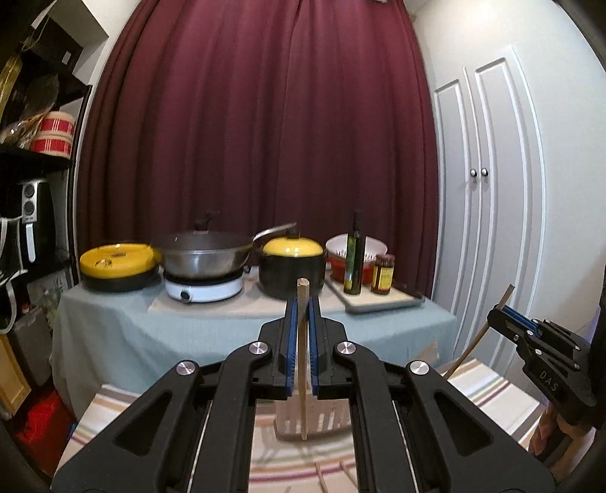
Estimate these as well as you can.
Give a pixel on the white perforated basket, and its distance along the optical axis in cm.
Answer: <322, 423>, 32.0cm
what is distance of the surface at <207, 214> to the camera
Answer: 74.7cm
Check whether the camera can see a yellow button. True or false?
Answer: False
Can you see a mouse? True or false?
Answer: False
